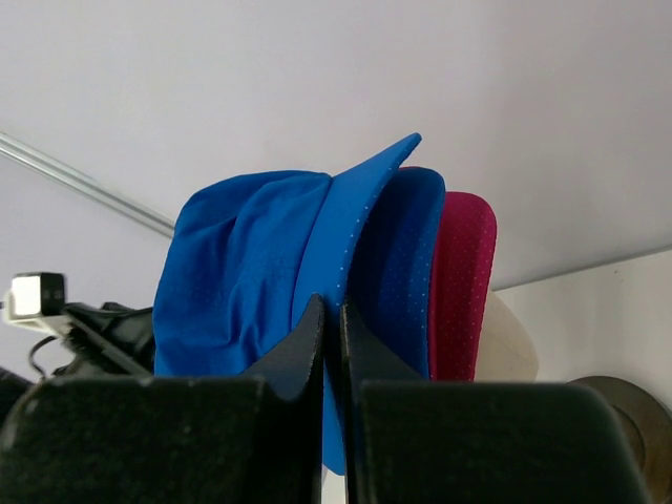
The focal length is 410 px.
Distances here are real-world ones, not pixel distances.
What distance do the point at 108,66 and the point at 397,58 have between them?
35.7 cm

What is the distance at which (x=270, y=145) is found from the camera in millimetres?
550

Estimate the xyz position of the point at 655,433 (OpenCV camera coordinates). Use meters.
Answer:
(0.311, 0.189, 0.391)

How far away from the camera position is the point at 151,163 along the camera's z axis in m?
0.663

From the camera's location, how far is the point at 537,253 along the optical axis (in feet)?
1.940

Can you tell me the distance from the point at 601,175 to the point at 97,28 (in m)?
0.583

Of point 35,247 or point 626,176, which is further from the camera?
point 35,247

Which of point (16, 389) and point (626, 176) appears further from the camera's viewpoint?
point (626, 176)

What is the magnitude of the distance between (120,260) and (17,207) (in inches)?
7.26

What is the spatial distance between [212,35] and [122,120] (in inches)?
9.47

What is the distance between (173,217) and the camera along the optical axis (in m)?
0.822

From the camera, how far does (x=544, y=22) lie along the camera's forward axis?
0.334 m

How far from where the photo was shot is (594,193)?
467 millimetres

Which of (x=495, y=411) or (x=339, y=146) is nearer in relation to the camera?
(x=495, y=411)

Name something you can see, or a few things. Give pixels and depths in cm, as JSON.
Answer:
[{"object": "magenta cap", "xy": [462, 285], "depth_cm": 16.8}]

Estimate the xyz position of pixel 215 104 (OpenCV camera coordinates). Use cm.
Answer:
(-15.3, -17.1, 50.9)

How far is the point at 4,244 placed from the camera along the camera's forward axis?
0.673m

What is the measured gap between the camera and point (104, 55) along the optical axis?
1.596ft
